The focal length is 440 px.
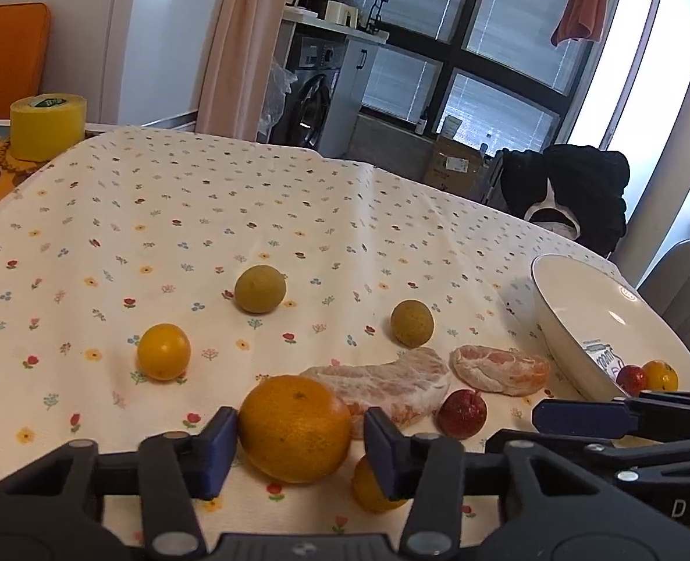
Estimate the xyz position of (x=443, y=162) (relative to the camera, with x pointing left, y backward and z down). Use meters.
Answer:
(-0.577, -2.426, -0.692)

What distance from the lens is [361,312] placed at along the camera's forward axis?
0.261 metres

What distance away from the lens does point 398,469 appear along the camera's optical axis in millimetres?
100

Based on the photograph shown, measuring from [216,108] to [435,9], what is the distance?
202.3 cm

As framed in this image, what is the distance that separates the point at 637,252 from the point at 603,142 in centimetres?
80.5

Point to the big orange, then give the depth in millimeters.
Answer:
(294, 433), 136 millimeters

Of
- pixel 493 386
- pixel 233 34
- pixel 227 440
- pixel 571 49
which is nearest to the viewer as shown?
pixel 227 440

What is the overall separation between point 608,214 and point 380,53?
6.616 feet

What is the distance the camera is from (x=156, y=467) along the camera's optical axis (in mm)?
78

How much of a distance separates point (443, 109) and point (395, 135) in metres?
0.365

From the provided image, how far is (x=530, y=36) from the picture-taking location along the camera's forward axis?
222.9 cm

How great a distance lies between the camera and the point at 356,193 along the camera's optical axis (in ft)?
1.284

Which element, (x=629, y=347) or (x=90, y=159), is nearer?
(x=90, y=159)

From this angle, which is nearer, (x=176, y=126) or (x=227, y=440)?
(x=227, y=440)

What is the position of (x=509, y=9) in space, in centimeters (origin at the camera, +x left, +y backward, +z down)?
(-106.8, -218.7, -170.5)

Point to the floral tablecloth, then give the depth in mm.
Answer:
(203, 228), 287 mm

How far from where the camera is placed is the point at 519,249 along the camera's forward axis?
45.6cm

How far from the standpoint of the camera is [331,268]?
0.289 metres

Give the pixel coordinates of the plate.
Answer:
(569, 327)

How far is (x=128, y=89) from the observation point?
76.0cm
